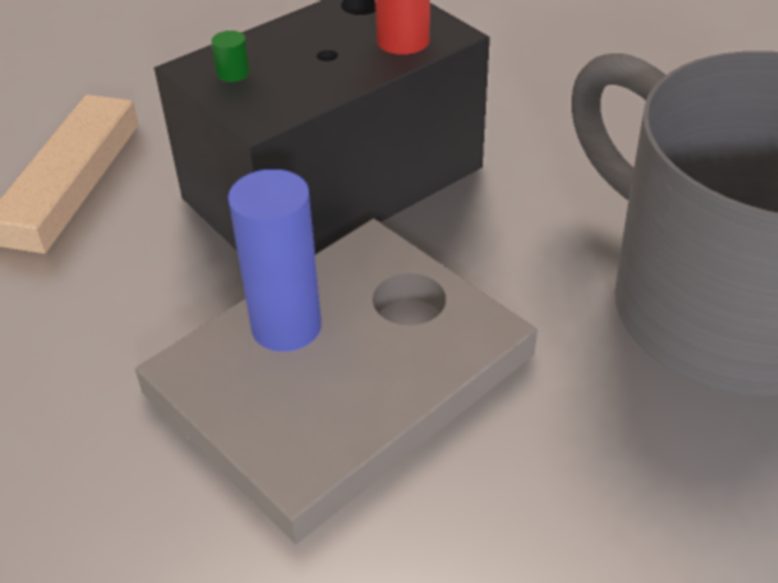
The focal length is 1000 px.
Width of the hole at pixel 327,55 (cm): 0.7 centimetres
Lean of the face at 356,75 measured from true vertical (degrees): 90 deg
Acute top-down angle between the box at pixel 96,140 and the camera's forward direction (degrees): 15 deg
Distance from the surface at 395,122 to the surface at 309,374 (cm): 9.2 centimetres
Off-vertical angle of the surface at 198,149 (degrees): 0 deg
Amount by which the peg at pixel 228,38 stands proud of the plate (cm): 1.2 centimetres
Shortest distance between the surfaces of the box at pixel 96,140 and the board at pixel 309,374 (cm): 7.5 centimetres
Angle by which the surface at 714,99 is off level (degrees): 89 deg
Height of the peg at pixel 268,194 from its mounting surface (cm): 5.0 centimetres
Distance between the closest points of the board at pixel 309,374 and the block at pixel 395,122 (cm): 0.7 centimetres
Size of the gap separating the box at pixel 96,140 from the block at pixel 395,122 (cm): 3.4 centimetres
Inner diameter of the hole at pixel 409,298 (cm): 2.3 centimetres
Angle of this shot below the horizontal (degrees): 44 deg
